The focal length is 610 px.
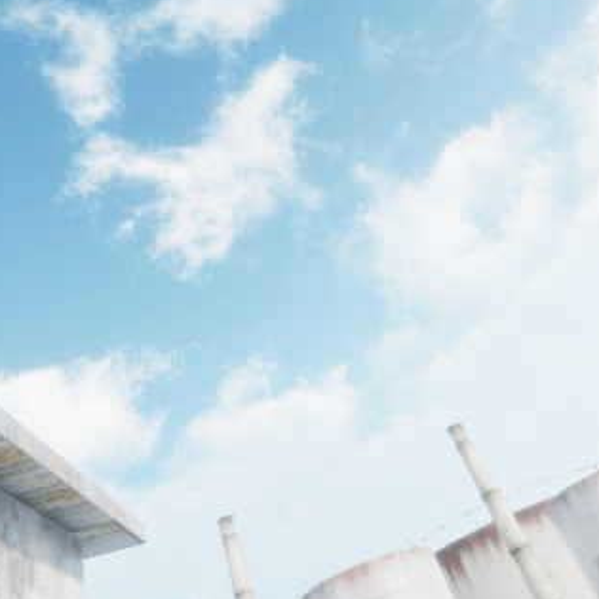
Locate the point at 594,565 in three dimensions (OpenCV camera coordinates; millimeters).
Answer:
(25204, 22299, 58740)

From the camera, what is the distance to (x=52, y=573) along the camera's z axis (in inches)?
193

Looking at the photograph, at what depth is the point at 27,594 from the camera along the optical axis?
4422mm

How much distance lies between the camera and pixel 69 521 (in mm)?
5245

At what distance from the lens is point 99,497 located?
5.22m

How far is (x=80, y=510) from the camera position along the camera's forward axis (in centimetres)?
510

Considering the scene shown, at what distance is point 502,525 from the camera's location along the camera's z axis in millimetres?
57734

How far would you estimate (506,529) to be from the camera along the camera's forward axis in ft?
189

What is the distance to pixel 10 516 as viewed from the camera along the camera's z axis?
14.7ft

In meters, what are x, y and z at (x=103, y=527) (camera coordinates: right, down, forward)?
(-1.74, 1.92, 5.54)

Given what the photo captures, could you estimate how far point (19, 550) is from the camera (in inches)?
176

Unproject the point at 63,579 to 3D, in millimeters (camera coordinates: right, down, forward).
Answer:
(-1893, 2145, 5066)
